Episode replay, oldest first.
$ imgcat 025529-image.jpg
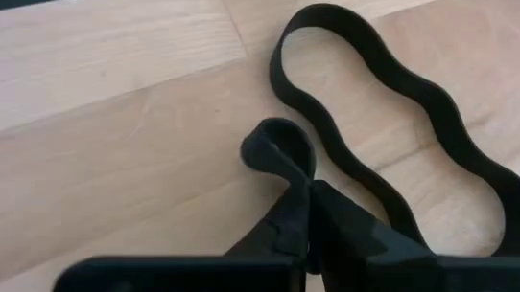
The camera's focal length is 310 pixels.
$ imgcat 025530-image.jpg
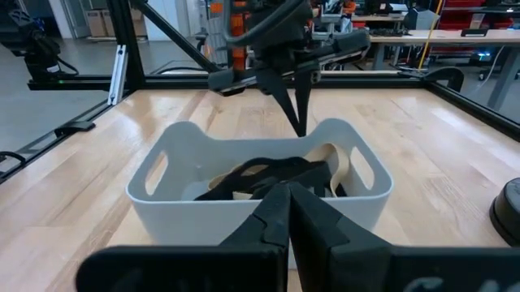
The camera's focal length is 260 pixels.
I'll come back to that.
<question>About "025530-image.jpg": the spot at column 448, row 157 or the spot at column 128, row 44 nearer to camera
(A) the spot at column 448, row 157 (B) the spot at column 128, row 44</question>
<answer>A</answer>
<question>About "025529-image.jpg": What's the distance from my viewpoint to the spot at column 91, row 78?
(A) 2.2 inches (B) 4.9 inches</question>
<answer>B</answer>
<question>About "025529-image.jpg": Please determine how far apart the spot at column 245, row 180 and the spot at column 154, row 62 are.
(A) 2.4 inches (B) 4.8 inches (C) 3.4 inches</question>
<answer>A</answer>
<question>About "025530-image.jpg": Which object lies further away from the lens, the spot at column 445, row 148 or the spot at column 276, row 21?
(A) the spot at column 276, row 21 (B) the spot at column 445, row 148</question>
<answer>B</answer>
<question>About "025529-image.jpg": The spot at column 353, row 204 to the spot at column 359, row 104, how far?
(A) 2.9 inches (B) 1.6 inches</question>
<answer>A</answer>
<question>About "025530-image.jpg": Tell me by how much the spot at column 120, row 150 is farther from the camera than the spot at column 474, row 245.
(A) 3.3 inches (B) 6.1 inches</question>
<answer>B</answer>
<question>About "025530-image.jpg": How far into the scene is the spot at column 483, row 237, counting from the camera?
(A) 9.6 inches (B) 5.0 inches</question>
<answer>A</answer>
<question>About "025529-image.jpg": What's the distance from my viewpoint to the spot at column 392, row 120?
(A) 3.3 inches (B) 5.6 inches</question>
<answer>B</answer>
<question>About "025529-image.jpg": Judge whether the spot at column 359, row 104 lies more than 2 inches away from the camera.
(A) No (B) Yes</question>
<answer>B</answer>
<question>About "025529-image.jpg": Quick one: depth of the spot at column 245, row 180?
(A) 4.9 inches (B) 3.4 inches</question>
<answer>A</answer>
